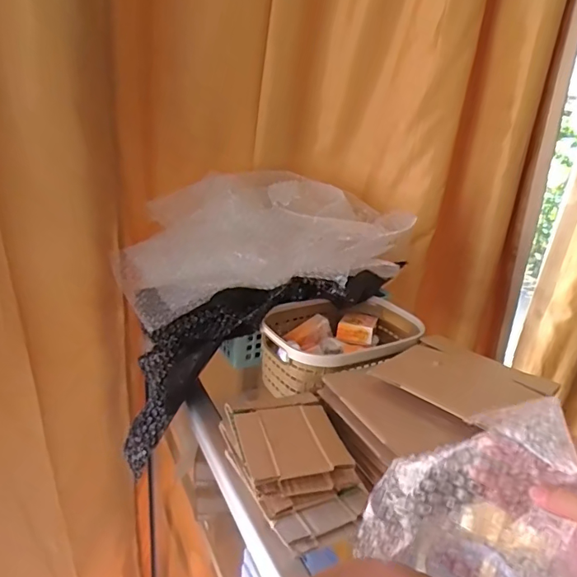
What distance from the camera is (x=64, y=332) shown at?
0.704 meters

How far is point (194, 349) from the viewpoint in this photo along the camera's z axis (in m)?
0.646

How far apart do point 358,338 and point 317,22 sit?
50.1 centimetres

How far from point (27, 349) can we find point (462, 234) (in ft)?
2.573

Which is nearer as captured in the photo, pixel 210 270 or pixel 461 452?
pixel 461 452

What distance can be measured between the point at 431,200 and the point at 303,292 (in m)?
0.337

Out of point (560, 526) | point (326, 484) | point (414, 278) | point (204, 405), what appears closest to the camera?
point (560, 526)

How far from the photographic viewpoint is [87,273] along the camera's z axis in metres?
0.690

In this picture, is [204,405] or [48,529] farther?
[48,529]

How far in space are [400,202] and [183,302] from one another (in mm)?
454

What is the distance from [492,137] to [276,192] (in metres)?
0.394

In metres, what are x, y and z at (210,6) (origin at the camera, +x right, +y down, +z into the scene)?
(-0.115, -0.418, 0.697)

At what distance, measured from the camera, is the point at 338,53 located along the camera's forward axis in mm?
785

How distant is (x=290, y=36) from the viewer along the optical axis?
2.444 ft

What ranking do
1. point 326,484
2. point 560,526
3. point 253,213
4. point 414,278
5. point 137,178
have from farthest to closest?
point 414,278, point 253,213, point 137,178, point 326,484, point 560,526

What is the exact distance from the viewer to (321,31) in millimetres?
757

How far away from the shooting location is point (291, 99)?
2.645 feet

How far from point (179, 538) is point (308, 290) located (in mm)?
724

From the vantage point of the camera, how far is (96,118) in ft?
1.982

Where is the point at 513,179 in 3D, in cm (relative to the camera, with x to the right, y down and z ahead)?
(39.1, -19.0, 82.5)

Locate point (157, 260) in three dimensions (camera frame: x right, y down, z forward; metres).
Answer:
(-0.202, -0.044, 0.727)

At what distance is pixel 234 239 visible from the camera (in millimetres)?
766

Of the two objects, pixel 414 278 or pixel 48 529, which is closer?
pixel 48 529
